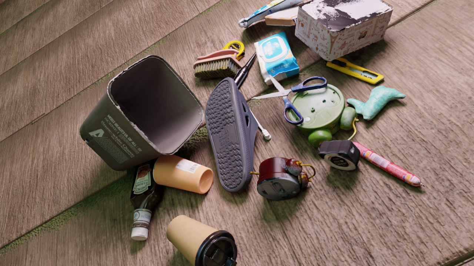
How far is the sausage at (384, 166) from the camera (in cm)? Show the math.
Edges: (356, 146), (423, 184)
Real size across the line of sight ~ 14.2 cm
Size in pixels = sqrt((423 - 356)**2 + (184 - 146)**2) = 77 px
Focal length ~ 340 px
Distance = focal length * real size / size in pixels = 340 * 14.2 / 77 = 62.7 cm
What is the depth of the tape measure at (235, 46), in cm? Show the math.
Edges: (226, 43), (244, 55)
Real size across the line of sight ~ 6.0 cm
Size in pixels = sqrt((244 - 226)**2 + (55 - 43)**2) = 22 px
Distance = focal length * real size / size in pixels = 340 * 6.0 / 22 = 92.7 cm
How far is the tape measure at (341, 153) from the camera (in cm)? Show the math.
Edges: (318, 155), (360, 155)
Real size across the line of sight ~ 7.8 cm
Size in pixels = 360 - 318 = 42 px
Distance = focal length * real size / size in pixels = 340 * 7.8 / 42 = 63.1 cm
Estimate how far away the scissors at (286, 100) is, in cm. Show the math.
Edges: (320, 76), (289, 123)
Real size across the line of sight ~ 12.0 cm
Size in pixels = sqrt((320 - 289)**2 + (123 - 76)**2) = 56 px
Distance = focal length * real size / size in pixels = 340 * 12.0 / 56 = 72.9 cm
